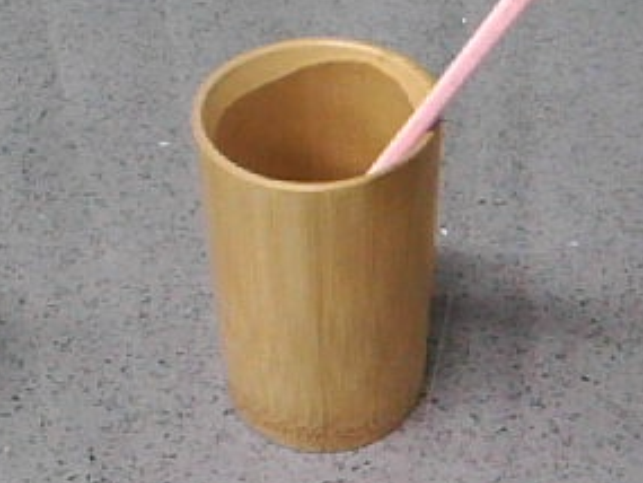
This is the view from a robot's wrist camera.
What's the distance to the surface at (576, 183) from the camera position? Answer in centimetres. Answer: 52.9 centimeters.
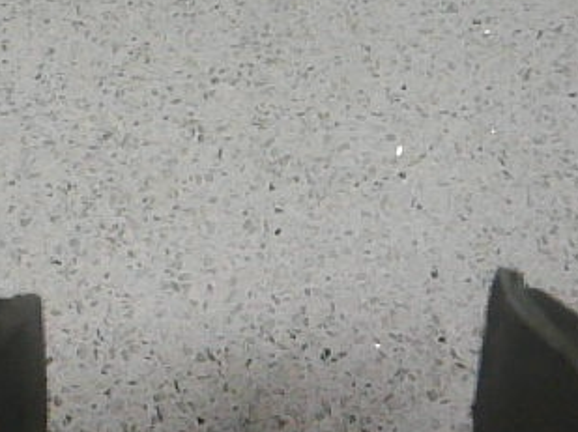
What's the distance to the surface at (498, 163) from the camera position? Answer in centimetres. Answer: 29.0 centimeters.
